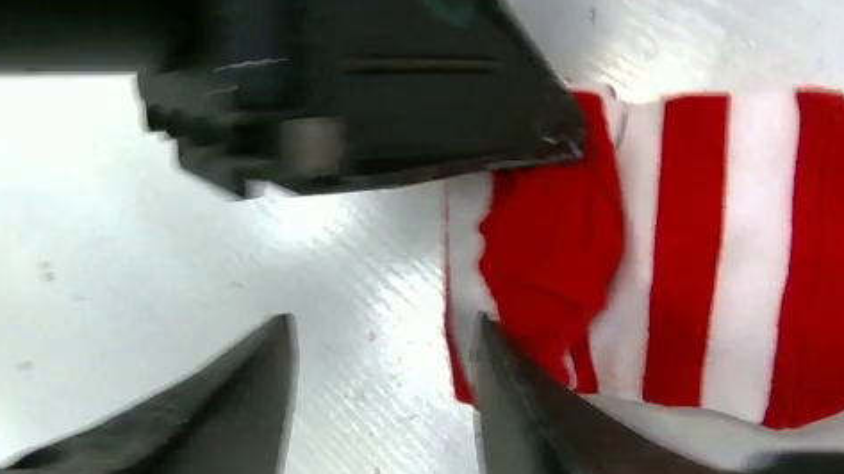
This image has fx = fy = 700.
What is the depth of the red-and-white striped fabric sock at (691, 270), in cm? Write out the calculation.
Real size ≈ 7.8 cm
Edge pixels: (691, 97), (691, 407)
Size in pixels = 407 − 97 = 310 px
Distance from the camera = focal length × real size / size in pixels = 700 × 7.8 / 310 = 17.6 cm
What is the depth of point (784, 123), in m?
0.165
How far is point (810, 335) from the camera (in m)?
0.162
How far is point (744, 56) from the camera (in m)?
0.182
